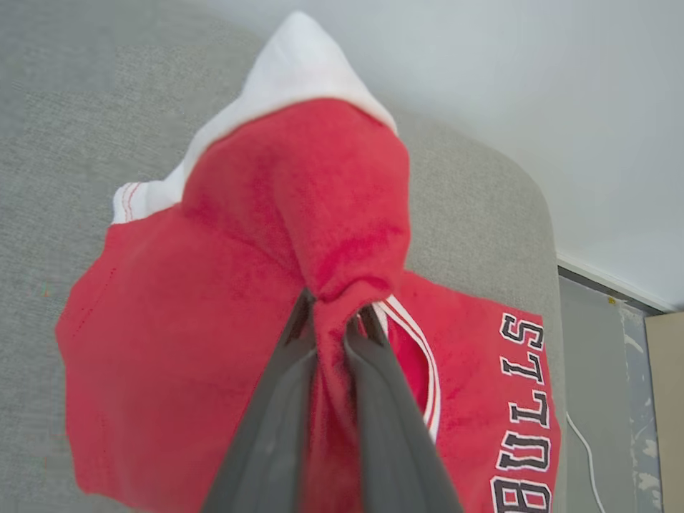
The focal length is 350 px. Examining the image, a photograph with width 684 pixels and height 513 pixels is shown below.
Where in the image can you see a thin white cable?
[591,467]

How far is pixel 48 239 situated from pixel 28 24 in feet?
0.516

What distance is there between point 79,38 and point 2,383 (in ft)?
0.740

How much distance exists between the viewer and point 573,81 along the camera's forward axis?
45.3 cm

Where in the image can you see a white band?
(293,71)

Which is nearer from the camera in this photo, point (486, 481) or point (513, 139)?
point (486, 481)

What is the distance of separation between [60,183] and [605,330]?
0.999 metres

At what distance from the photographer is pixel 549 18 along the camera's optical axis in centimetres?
39.6

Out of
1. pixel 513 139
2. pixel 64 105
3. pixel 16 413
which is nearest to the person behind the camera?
pixel 16 413

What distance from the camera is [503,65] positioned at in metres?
0.452

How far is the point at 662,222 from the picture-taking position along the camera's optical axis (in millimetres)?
640

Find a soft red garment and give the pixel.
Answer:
(208, 321)

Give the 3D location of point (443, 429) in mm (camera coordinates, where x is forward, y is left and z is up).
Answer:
(220, -67, -113)

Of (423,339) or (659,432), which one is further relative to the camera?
(659,432)

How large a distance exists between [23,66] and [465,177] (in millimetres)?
357

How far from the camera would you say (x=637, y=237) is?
2.278 ft

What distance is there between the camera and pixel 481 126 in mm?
534

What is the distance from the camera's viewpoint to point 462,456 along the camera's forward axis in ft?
0.726

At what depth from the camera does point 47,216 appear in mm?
194

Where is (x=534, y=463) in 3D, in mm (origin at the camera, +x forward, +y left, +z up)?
(250, -146, -157)
